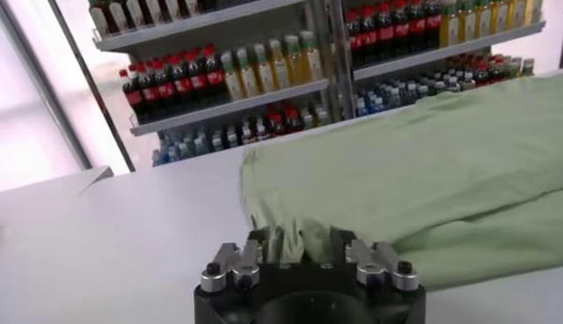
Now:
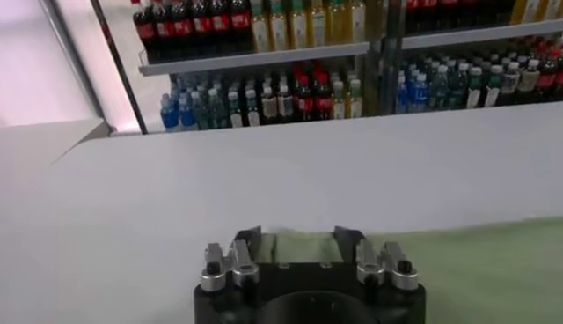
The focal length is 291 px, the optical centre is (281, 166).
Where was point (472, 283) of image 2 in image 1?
[369, 206]
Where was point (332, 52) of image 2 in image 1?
[297, 91]
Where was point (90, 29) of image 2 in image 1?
[81, 105]
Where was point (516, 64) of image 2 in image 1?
[455, 78]
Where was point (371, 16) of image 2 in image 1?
[325, 58]
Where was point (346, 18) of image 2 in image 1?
[304, 62]
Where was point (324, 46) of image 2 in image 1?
[289, 87]
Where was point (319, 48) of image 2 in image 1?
[286, 90]
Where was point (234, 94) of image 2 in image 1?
[217, 140]
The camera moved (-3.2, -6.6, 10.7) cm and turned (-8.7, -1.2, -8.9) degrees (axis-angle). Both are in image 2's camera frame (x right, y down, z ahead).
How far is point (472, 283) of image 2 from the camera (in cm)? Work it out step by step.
In image 1: (369, 206)
Lens distortion: small
Without the rotation = (369, 206) rotated by (8.7, 1.2, 8.9) degrees = (371, 175)
Disparity in y = 175 − 283 = -108 px
Pixels from centre = 175 − 166 = 9 px
Depth = (focal length × move down − pixels from centre × move ahead) ÷ disparity = (291 × (-6.6) − 9 × 10.7) ÷ (-108) = (-1920.6 − 96.3) ÷ (-108) = -2016.9 ÷ (-108) = 18.7 cm
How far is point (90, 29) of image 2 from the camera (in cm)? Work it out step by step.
In image 1: (81, 105)
Lens distortion: small
Without the rotation = (81, 105) rotated by (8.7, 1.2, 8.9) degrees = (95, 27)
Disparity in x = 95 − 90 = 5 px, too small to triangulate
Depth ≈ 170.2 cm
